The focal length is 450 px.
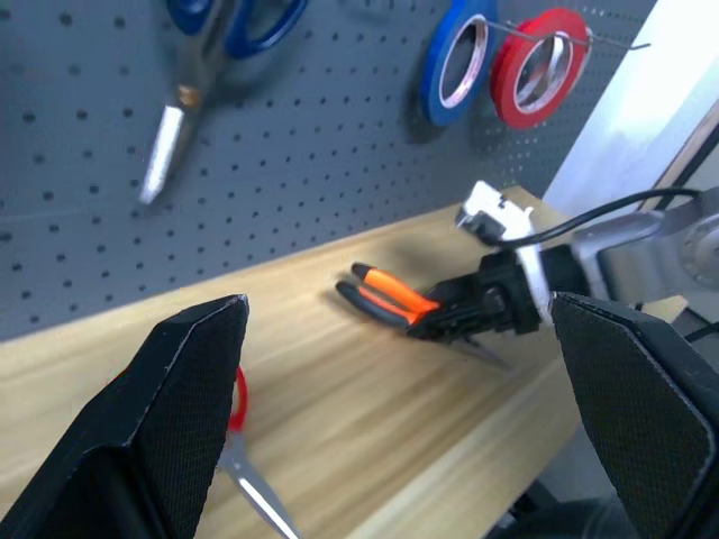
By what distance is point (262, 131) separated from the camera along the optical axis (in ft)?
1.089

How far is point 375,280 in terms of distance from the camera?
1.310ft

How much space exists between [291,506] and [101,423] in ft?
0.865

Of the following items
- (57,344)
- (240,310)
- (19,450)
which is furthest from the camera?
(57,344)

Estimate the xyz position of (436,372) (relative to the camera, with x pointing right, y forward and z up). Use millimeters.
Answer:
(71, 396, -89)

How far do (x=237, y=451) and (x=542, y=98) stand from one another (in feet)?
1.505

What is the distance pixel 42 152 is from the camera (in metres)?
0.248

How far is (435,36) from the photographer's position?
0.368 metres

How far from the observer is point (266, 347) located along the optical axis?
1.213 feet

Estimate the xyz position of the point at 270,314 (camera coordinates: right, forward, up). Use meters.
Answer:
(-0.077, 0.396, -0.037)

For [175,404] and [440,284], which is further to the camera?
[440,284]

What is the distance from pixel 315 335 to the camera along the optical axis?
39.2 centimetres

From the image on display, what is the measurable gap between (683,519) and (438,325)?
0.319 m

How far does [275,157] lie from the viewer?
357 mm

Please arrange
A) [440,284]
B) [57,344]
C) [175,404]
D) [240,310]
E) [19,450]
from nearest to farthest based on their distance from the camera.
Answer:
[175,404] < [240,310] < [19,450] < [57,344] < [440,284]

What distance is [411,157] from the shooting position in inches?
18.70

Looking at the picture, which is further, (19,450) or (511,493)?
(511,493)

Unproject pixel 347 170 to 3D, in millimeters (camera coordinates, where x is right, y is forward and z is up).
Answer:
(-9, 425, 100)

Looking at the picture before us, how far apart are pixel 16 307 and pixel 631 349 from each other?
364mm

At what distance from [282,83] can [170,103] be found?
8.2 cm

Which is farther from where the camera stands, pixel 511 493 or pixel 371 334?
pixel 371 334

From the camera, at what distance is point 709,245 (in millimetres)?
265

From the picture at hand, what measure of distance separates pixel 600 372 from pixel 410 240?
0.449 meters
